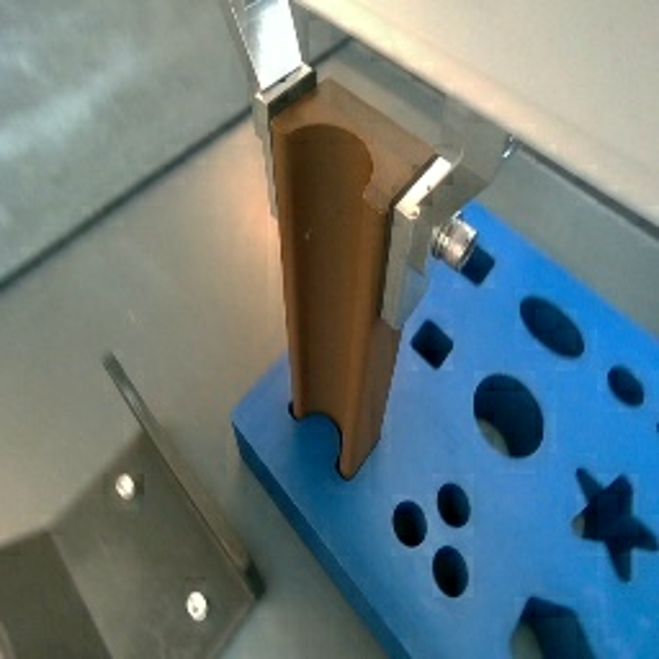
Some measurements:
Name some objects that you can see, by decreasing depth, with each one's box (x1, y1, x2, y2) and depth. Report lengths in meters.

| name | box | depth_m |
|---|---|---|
| black metal bracket | [0, 355, 263, 659] | 0.240 |
| blue shape sorting board | [234, 203, 659, 659] | 0.220 |

